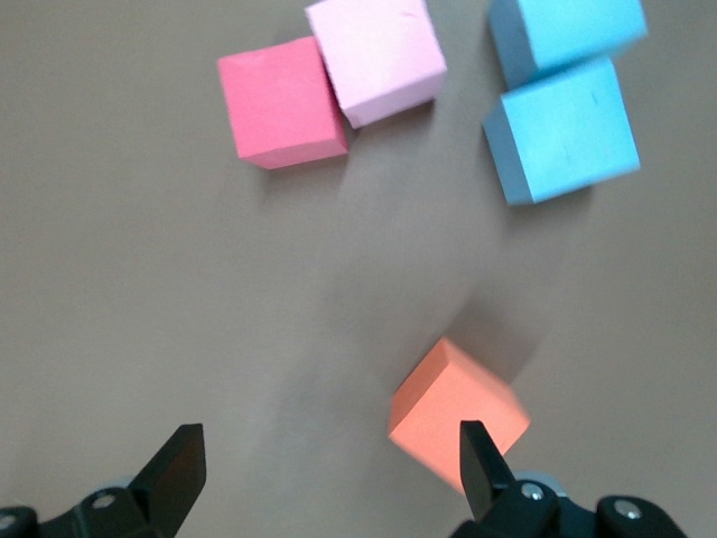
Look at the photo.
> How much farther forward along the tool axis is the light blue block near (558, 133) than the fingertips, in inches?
Roughly 3.5 inches ahead of the tips.
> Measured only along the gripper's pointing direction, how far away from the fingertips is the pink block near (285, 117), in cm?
The pink block near (285, 117) is 10.4 centimeters ahead.
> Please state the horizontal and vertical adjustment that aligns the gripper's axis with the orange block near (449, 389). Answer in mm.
The in-plane displacement from the gripper axis to the orange block near (449, 389) amounts to 65 millimeters to the right and 23 millimeters down.
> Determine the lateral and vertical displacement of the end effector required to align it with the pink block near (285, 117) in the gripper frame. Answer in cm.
To line the gripper up with the pink block near (285, 117) in its own frame, it should move 3.2 centimeters to the left and 13.8 centimeters up.
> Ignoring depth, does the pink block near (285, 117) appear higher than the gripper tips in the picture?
Yes.
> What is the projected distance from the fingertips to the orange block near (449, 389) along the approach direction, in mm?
Looks like 95 millimeters.
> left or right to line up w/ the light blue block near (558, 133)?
Looks like right.
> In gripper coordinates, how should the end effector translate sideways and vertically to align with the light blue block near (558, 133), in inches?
Move 4.7 inches to the right and 5.0 inches up.
